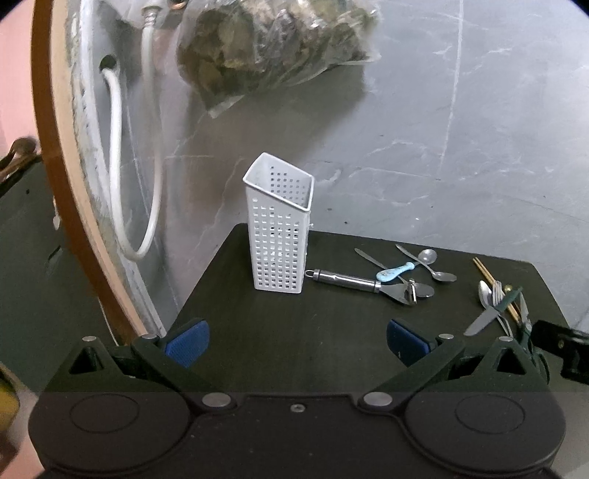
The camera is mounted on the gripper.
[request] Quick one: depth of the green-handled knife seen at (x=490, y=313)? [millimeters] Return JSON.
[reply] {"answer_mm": 358}
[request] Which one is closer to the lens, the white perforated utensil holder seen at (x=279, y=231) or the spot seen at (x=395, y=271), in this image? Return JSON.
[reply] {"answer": "white perforated utensil holder"}
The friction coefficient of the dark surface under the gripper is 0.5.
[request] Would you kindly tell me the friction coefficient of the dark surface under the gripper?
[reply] 0.5
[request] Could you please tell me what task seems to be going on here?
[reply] Utensils seem to be getting sorted or put away on a tabletop.
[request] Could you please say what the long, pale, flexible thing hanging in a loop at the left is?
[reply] A white hose
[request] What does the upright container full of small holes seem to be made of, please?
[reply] White plastic
